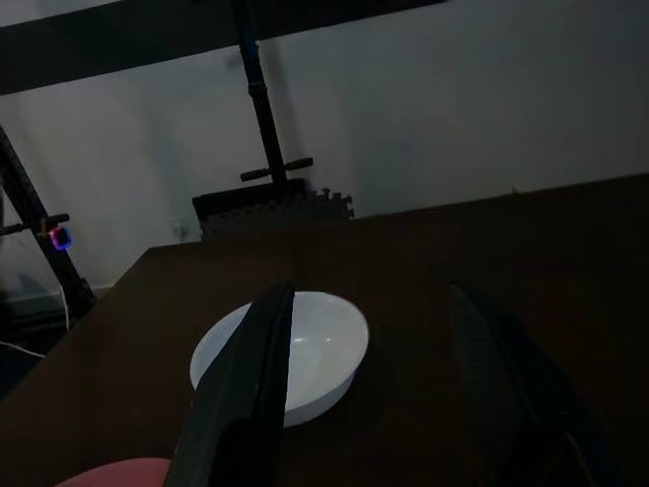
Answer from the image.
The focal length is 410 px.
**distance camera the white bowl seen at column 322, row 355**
35.4 cm

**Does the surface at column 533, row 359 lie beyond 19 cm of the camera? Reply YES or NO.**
NO

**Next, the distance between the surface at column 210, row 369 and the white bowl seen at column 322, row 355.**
29.0 cm

